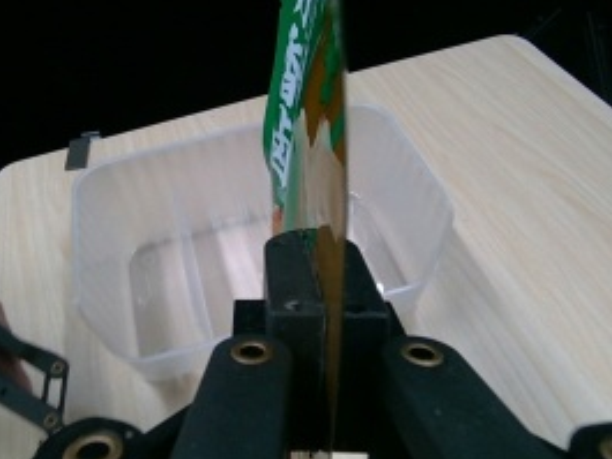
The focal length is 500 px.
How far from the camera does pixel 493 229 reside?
428 mm

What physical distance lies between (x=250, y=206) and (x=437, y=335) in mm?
180

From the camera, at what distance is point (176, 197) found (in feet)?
1.295

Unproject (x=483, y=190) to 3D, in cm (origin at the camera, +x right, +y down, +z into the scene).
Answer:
(15.4, -3.4, 45.7)

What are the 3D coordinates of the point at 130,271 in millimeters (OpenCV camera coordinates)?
(-145, 34, 401)

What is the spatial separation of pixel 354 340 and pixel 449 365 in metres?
0.014

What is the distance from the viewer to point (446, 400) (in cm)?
6.2

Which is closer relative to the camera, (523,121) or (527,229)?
(527,229)

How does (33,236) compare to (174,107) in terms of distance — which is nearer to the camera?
(33,236)

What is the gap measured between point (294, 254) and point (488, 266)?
13.15 inches

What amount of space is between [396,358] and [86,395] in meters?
0.328

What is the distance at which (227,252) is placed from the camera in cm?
41.4

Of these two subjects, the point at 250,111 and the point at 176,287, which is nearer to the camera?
the point at 176,287

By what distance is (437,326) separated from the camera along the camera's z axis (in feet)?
1.220

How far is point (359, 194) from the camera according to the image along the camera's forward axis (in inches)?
17.58

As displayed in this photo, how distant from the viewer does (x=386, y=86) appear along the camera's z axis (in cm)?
55.4

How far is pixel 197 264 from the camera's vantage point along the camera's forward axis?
0.407m
